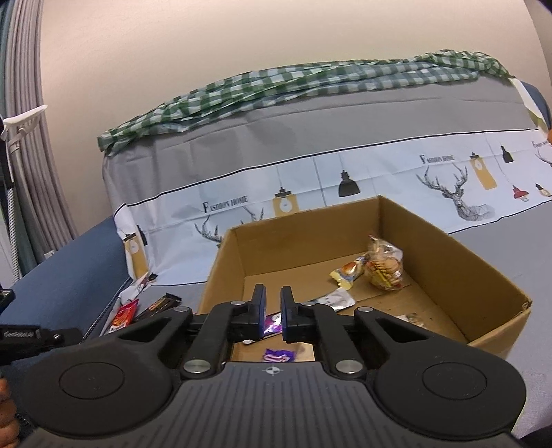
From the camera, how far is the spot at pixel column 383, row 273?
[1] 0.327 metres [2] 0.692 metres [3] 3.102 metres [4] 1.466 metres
[1]
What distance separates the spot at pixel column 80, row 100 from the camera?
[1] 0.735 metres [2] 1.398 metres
[1]
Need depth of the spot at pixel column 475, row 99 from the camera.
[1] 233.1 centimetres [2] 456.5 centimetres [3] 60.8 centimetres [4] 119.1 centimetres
[3]
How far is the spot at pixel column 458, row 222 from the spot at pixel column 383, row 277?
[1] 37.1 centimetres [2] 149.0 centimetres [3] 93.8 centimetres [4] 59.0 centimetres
[1]
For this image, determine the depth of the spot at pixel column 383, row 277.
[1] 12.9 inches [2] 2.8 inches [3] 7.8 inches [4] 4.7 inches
[1]
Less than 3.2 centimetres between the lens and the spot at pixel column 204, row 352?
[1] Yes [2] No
[2]
